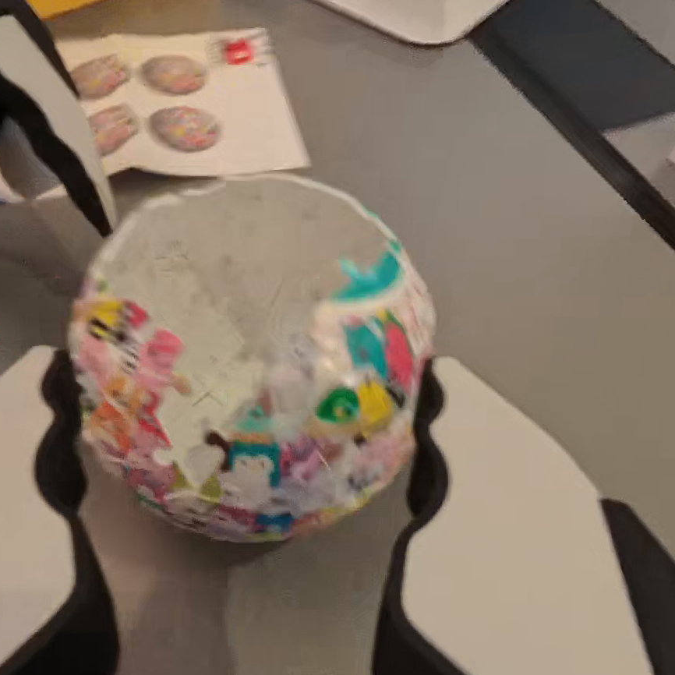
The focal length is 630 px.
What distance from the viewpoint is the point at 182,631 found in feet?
0.754

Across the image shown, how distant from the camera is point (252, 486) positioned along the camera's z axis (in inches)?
6.85

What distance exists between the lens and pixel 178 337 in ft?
0.554

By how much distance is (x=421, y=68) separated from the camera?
470 mm

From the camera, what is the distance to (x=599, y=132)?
0.449 metres

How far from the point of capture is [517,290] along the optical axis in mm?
360

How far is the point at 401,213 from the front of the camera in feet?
1.259

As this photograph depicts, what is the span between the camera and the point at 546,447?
0.103 metres
